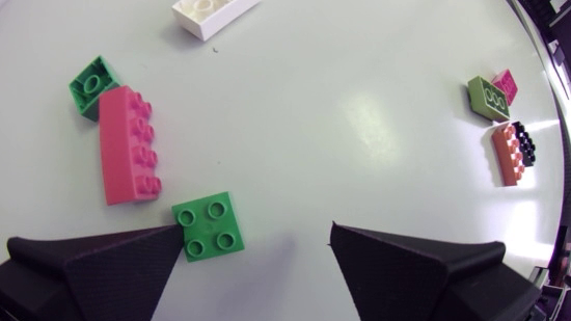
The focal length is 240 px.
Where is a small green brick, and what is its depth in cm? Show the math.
Position in the image: (206, 225)
Endpoints: (200, 199), (216, 256)
Size in the image = √((216 - 200)² + (256 - 199)²) = 59 px
True size ≈ 3.0 cm
Distance = focal length · true size / size in the image = 240 · 3.0 / 59 = 12.2 cm
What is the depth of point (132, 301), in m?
0.064
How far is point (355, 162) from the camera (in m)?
0.141
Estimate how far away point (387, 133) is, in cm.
14.4
